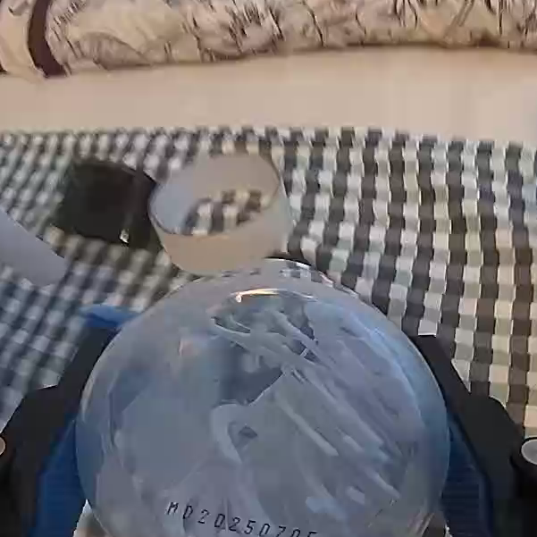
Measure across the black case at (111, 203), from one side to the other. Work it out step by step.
Actual size ~ 5.3 cm
Opposite edges: (102, 242), (122, 162)
Size in the image = sqrt((122 - 102)**2 + (242 - 162)**2) = 82 px
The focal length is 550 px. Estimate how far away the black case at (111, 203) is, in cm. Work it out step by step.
Distance = focal length * actual size / size in the image = 550 * 5.3 / 82 = 35.5 cm
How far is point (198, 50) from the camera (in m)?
0.491
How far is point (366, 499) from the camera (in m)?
0.078
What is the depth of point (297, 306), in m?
0.092
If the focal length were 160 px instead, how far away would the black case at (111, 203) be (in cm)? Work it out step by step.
Distance = focal length * actual size / size in the image = 160 * 5.3 / 82 = 10.3 cm
